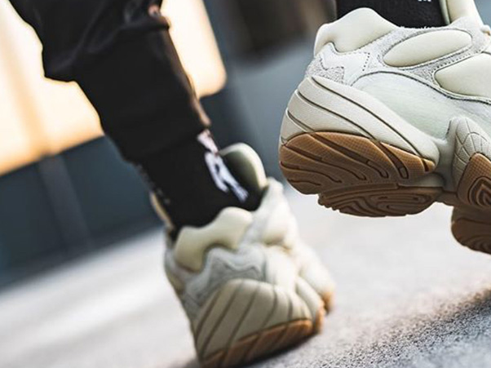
Who's farther from the camera here, the sneaker tongue at pixel [245, 166] or the gum rubber outsole at pixel [472, 199]?
=> sneaker tongue
Who's farther from the camera here, the black sock at pixel [195, 182] or the sneaker at pixel [447, 137]?
=> black sock
Who's farther from the camera here, the spot at [189, 273] or the spot at [488, 183]?
=> spot at [189, 273]
Are the camera and the white logo on sock at pixel [220, 167] separated by more than 51 centimeters? Yes or no?
=> yes
